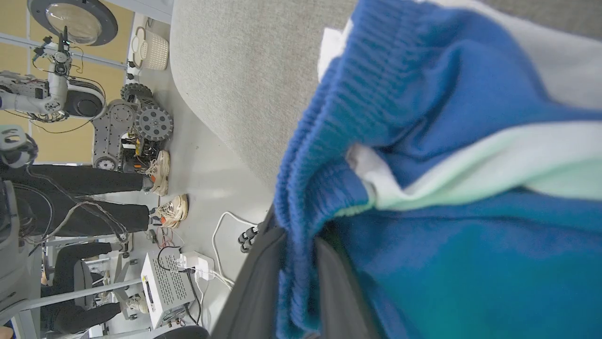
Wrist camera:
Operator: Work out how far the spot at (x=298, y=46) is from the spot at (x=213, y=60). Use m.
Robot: 0.141
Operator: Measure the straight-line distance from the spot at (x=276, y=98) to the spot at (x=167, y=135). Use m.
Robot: 1.885
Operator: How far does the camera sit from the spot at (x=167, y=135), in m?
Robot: 1.768
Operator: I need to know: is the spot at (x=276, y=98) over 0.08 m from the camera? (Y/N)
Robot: Y
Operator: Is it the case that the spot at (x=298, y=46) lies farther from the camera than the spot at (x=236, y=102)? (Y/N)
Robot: N
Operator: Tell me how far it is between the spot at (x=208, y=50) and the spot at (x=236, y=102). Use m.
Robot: 0.085
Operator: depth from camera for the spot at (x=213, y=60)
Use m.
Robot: 0.252
